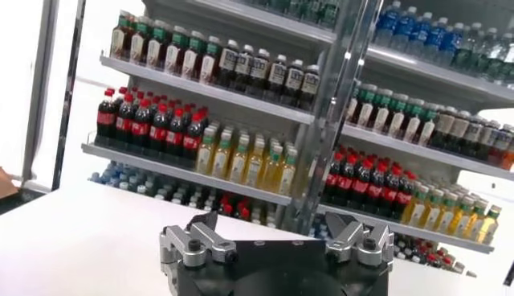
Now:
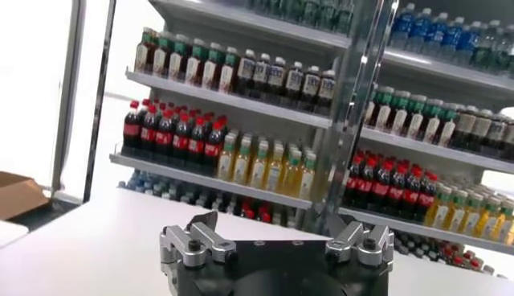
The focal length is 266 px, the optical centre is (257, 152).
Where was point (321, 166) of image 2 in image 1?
[303, 162]
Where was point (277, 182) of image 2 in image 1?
[257, 177]
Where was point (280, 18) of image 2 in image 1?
[265, 8]
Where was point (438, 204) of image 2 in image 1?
[415, 203]
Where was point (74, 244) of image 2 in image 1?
[21, 241]
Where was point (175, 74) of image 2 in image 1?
[153, 62]
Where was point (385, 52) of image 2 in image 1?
[370, 49]
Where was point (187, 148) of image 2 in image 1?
[165, 140]
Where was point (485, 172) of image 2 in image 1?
[461, 172]
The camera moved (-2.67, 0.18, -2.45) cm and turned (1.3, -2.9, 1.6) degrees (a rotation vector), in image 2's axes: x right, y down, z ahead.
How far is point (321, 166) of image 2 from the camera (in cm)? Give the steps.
Match in image 1: (303, 162)
Lens distortion: small
Corrected for the turn = (303, 162) rotated by (-1.3, 2.9, -1.6) degrees = (317, 167)
Parallax in x = 317 − 321 = -4 px, too small to triangulate
Depth ≈ 112.4 cm
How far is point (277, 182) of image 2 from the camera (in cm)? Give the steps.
Match in image 1: (257, 177)
Lens distortion: small
Corrected for the turn = (257, 177) rotated by (-1.3, 2.9, -1.6) degrees = (271, 183)
Parallax in x = 271 − 277 = -6 px, too small to triangulate
Depth ≈ 114.2 cm
